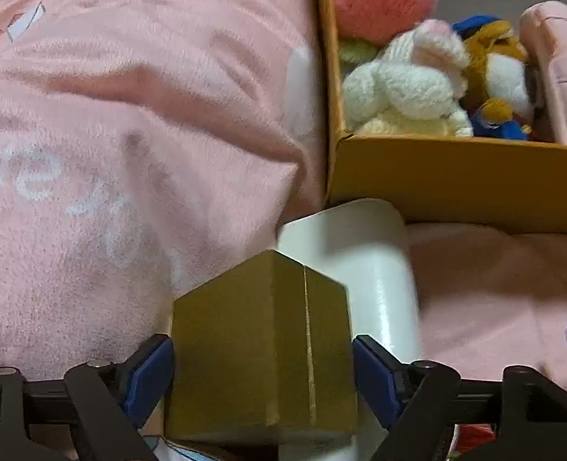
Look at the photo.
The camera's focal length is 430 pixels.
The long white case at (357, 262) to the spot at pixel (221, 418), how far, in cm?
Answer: Close to 9.4 centimetres.
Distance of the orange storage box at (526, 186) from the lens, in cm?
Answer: The camera is 17.3 centimetres from the orange storage box at (526, 186).
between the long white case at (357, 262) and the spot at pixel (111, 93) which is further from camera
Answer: The long white case at (357, 262), it's more distant.
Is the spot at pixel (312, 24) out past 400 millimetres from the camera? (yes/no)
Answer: no
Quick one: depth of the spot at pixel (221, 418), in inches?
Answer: Roughly 4.6 inches from the viewpoint.
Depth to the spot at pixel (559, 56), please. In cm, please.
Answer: It's 18.7 centimetres away.
